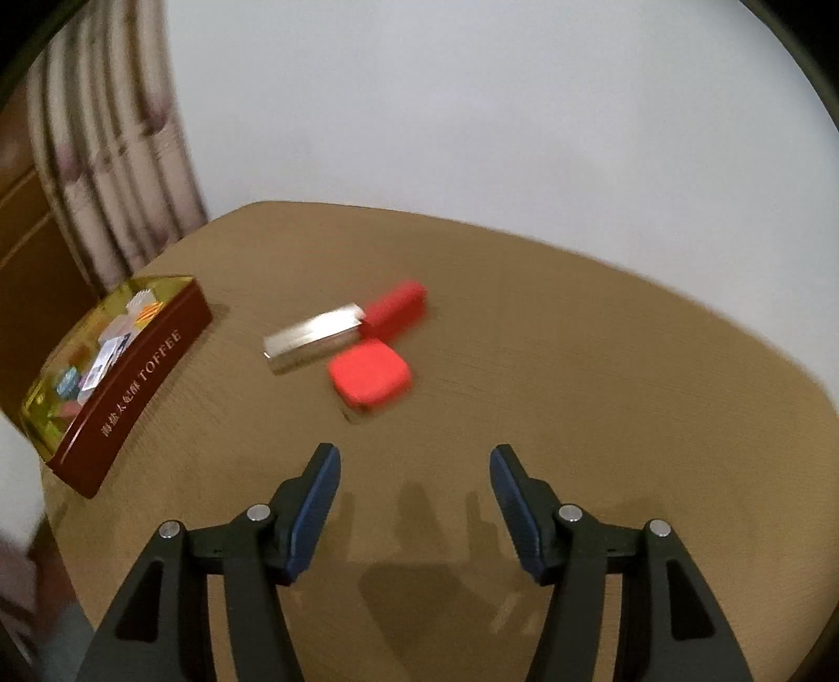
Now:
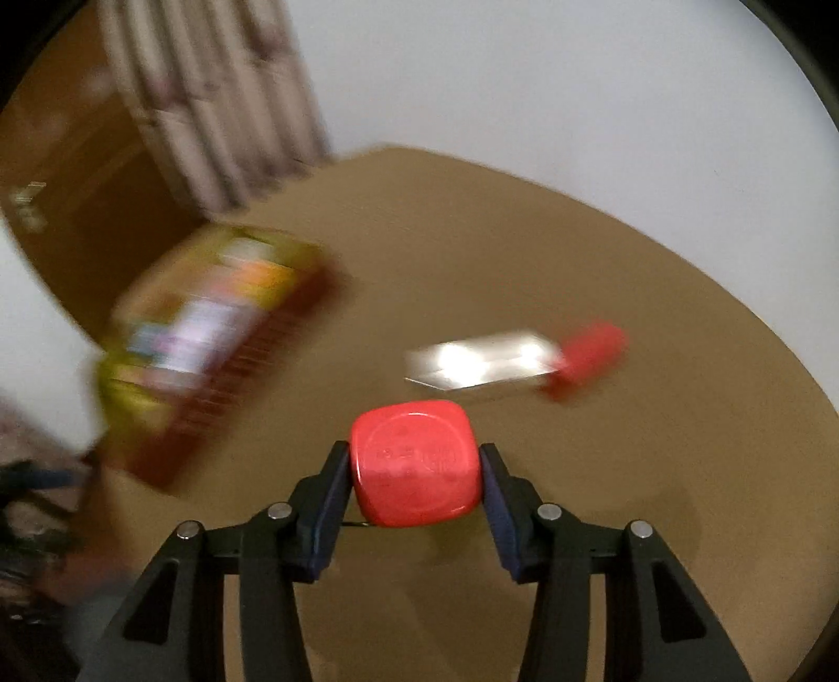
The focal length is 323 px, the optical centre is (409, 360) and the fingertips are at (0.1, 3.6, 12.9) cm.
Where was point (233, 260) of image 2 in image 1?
[127, 307]
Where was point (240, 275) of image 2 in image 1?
[133, 314]
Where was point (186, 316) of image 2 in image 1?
[95, 355]
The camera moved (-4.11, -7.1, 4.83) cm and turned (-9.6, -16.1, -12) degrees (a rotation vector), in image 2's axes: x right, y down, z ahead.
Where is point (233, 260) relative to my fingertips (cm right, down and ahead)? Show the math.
Same point in image 1: (127, 307)
Lens distortion: too large to triangulate
Depth: about 26.0 cm
Right of the camera: about -16.5 cm
Down from the camera: about -9.4 cm
From the fingertips = (right, down, depth) - fingertips = (-16.5, -9.4, 26.0) - (0.1, 3.6, 12.9) = (-16.6, -13.0, 13.1) cm
Between the fingers? no
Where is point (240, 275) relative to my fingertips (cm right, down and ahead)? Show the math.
Same point in image 1: (133, 314)
Lens distortion: too large to triangulate
Depth: about 25.1 cm
Right of the camera: about -14.9 cm
Down from the camera: about -7.6 cm
From the fingertips = (right, down, depth) - fingertips = (-14.9, -7.6, 25.1) - (0.1, 3.6, 12.9) = (-15.0, -11.2, 12.2) cm
Between the fingers? no
